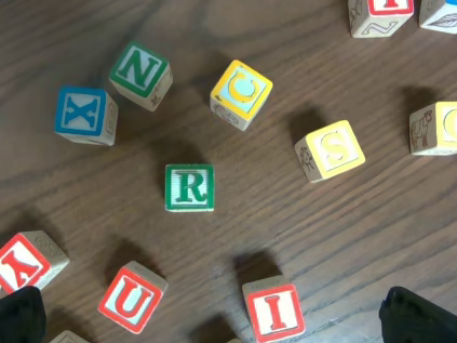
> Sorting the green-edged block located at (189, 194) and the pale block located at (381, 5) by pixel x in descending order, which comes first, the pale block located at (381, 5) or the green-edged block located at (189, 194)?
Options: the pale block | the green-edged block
the pale block
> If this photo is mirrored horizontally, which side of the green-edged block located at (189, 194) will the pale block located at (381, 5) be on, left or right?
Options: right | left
left
